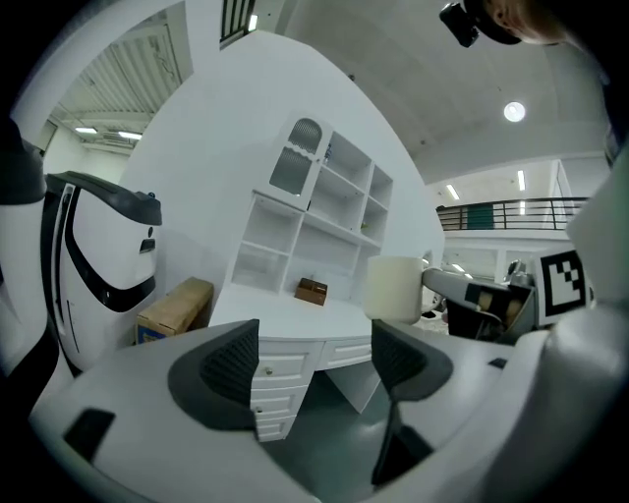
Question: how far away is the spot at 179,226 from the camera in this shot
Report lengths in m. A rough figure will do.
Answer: roughly 0.77 m

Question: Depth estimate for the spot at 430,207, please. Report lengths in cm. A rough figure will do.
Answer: roughly 192 cm

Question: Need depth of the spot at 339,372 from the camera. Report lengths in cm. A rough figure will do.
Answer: roughly 106 cm

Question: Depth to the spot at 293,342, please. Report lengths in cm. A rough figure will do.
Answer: roughly 43 cm

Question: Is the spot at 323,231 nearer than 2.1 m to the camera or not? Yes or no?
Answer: yes

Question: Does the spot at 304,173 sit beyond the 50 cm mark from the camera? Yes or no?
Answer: yes

